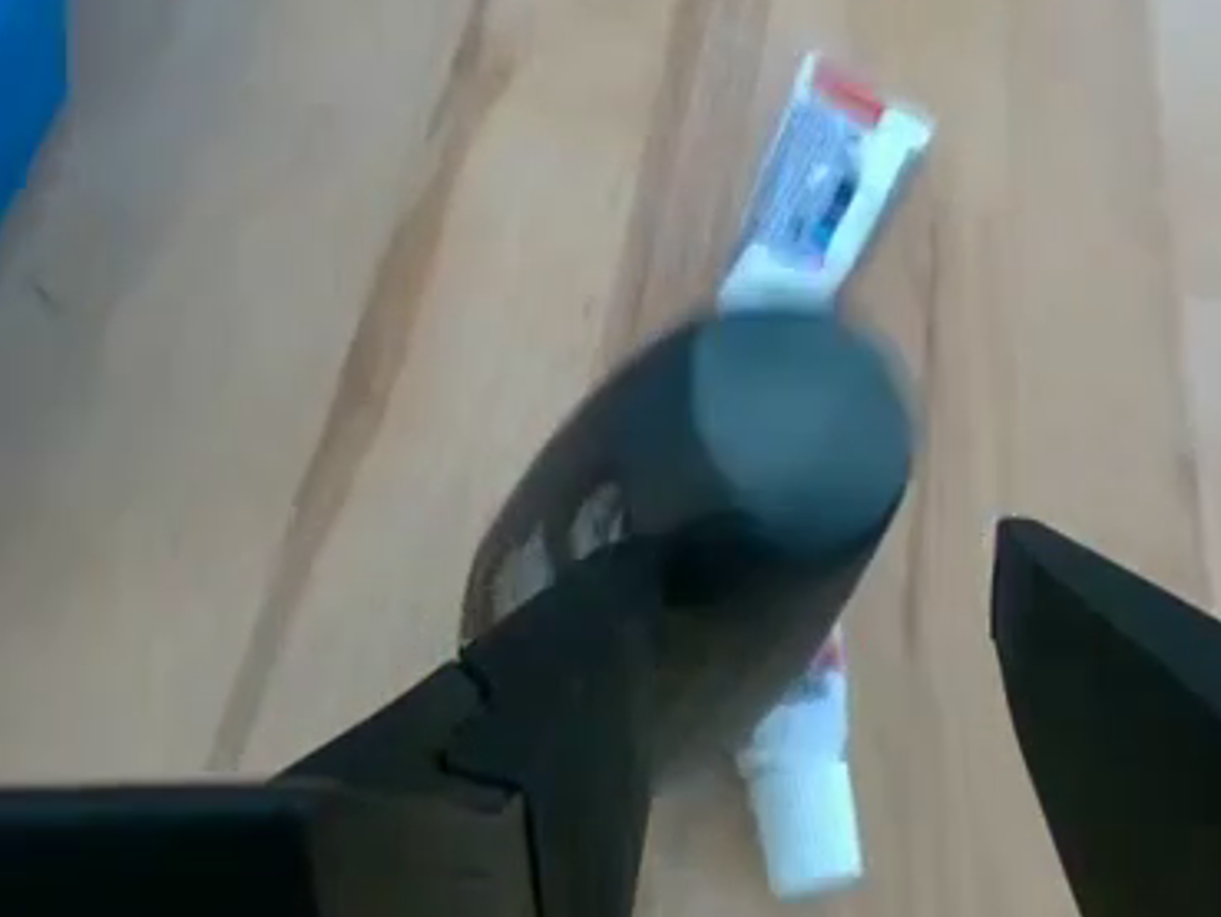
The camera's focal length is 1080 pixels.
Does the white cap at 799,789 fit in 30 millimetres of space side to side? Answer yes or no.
Yes
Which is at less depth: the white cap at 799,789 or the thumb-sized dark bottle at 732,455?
The thumb-sized dark bottle
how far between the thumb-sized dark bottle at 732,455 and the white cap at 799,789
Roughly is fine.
10 centimetres
